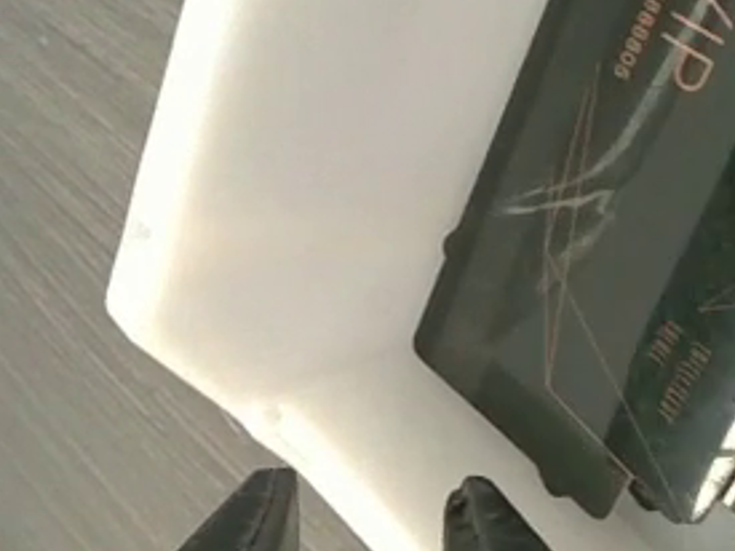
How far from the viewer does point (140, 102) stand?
0.312m

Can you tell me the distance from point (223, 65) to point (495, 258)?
71 millimetres

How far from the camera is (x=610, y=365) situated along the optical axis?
195 mm

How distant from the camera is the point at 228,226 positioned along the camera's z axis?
0.180 metres

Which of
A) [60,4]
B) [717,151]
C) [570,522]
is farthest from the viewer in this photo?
[60,4]

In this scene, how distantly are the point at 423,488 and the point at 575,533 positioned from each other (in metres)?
0.028

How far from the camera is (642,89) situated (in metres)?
0.185

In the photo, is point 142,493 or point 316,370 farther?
point 142,493

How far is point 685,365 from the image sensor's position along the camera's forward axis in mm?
184

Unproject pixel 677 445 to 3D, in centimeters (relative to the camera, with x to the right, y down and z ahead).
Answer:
(5.1, 2.8, 18.7)

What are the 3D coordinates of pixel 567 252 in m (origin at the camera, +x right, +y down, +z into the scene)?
(0.034, -0.004, 0.199)

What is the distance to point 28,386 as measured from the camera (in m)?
0.383

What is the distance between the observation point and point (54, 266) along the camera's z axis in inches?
14.16

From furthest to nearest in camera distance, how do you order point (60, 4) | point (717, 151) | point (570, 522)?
point (60, 4) > point (570, 522) > point (717, 151)

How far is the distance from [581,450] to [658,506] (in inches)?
0.67

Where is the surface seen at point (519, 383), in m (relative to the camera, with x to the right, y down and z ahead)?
(0.028, 0.020, 0.209)

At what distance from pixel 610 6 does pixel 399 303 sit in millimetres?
68

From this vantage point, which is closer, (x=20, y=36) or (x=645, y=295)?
(x=645, y=295)

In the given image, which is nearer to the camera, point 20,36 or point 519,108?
point 519,108

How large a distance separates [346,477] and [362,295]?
3.4cm

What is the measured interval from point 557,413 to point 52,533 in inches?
9.43

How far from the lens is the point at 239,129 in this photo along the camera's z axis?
0.169m

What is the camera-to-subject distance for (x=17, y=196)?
1.216 ft
